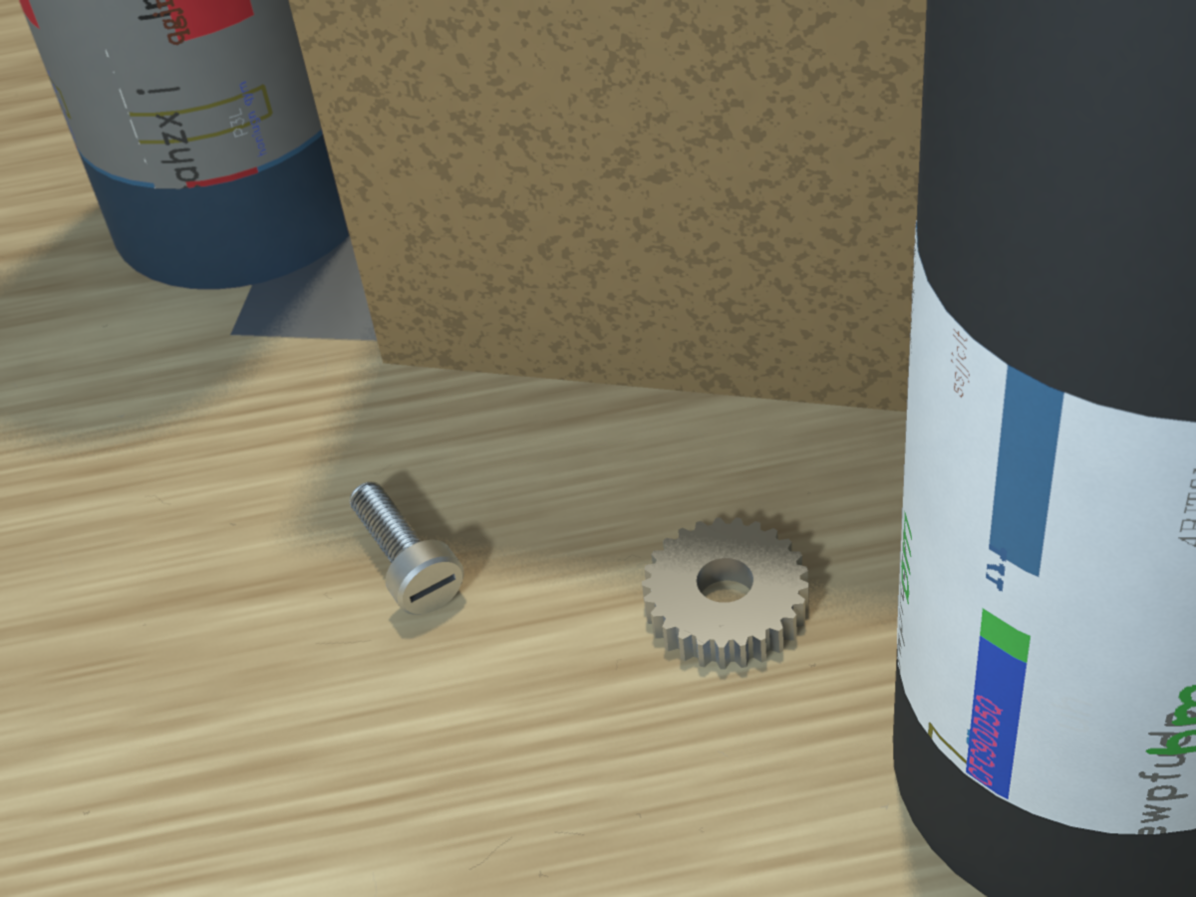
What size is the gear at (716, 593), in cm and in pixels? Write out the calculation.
Real size ≈ 4.1 cm
Edges: (644, 601), (808, 584)
Size in pixels = √((808 - 644)² + (601 - 584)²) = 165 px
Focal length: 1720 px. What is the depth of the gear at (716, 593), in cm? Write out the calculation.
Distance from the camera = focal length · real size / size in pixels = 1720 · 4.1 / 165 = 42.7 cm
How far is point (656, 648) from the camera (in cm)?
42.8
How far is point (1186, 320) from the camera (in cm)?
24.1
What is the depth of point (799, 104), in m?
0.41
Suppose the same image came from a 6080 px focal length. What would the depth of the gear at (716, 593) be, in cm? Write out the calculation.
Distance from the camera = focal length · real size / size in pixels = 6080 · 4.1 / 165 = 151.1 cm
